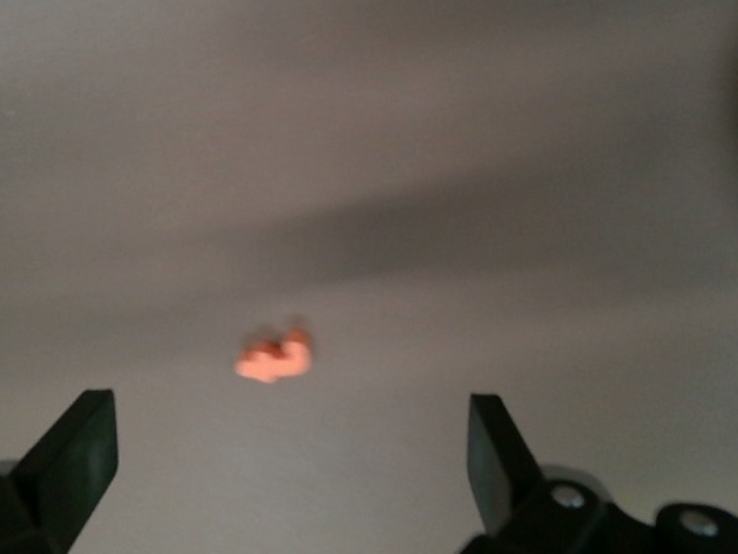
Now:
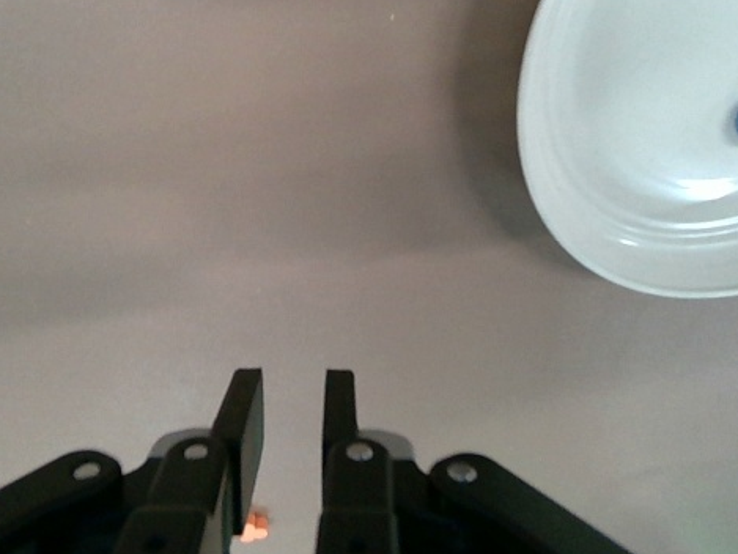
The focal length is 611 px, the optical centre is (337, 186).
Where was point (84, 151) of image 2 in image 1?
[367, 149]
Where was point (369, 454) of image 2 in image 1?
on the gripper
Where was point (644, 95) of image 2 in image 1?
out of view
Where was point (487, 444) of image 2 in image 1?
[725, 482]
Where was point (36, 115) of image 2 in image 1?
[329, 113]
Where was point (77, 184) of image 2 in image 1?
[354, 183]
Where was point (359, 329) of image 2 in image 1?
[607, 343]
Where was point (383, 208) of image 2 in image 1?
[651, 210]
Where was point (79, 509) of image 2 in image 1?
on the gripper
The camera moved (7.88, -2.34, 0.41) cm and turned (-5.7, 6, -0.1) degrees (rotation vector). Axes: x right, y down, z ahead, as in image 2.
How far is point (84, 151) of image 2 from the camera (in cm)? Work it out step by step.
Same point in image 1: (367, 149)
Lens distortion: small
Corrected for the turn = (367, 149) rotated by (5.7, -6, 0.1) degrees = (303, 87)
Parallax in x = 303 - 84 = 219 px
Pixels from centre = 303 - 337 = -34 px
Depth = (focal length * move right - pixels from centre * move ahead) / parallax = (611 * 7.88 - (-34) * 0.41) / 219 = (4814.68 - (-13.94)) / 219 = 4828.62 / 219 = 22.0 cm
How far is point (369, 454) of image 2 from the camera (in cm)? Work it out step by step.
Same point in image 1: it moves with the camera, so can't triangulate
Depth by eye ~ 11.7 cm
